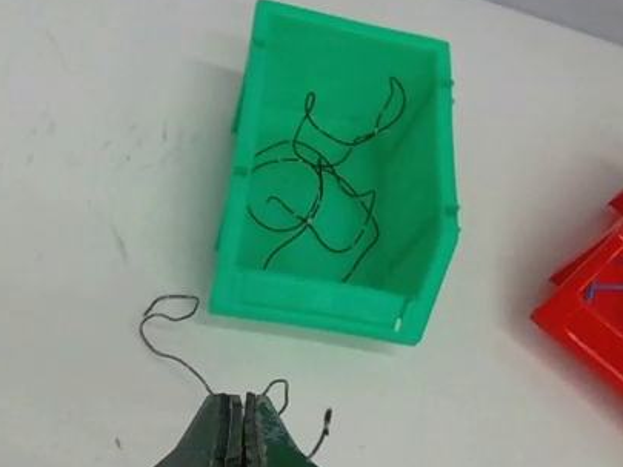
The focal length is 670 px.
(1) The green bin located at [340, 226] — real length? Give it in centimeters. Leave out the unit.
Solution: 18.3
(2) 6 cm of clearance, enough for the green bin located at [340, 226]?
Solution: Nope.
